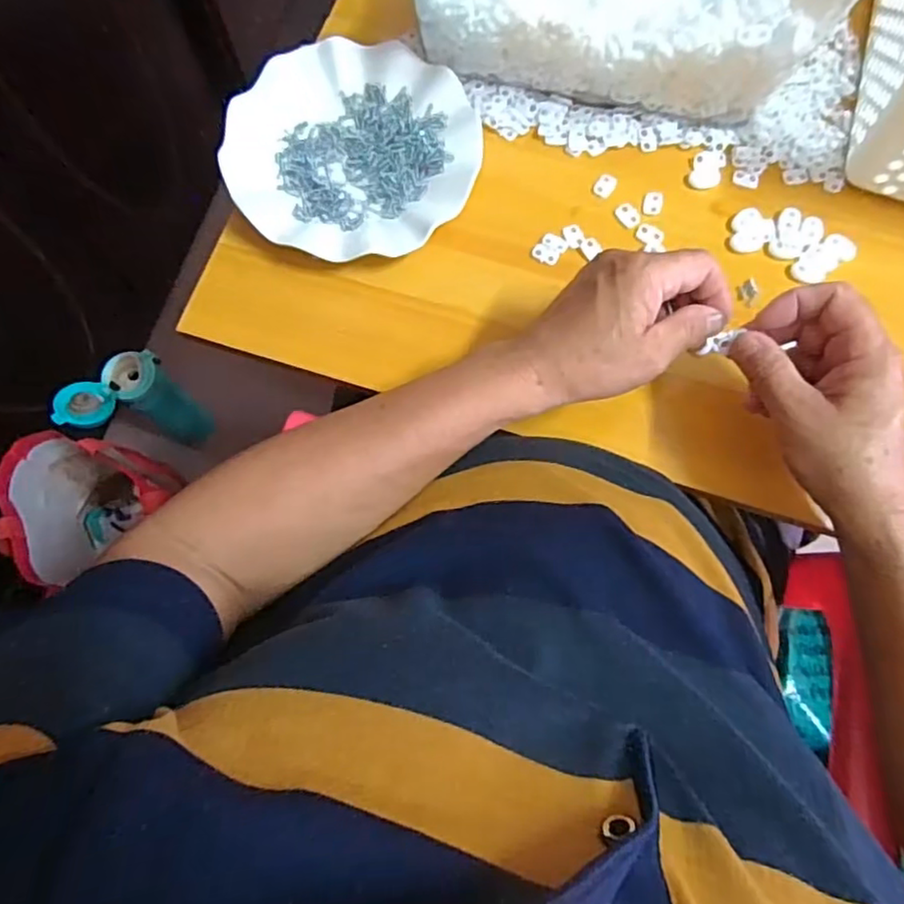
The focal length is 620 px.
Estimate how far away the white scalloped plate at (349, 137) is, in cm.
45.6
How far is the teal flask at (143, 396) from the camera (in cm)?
81.5
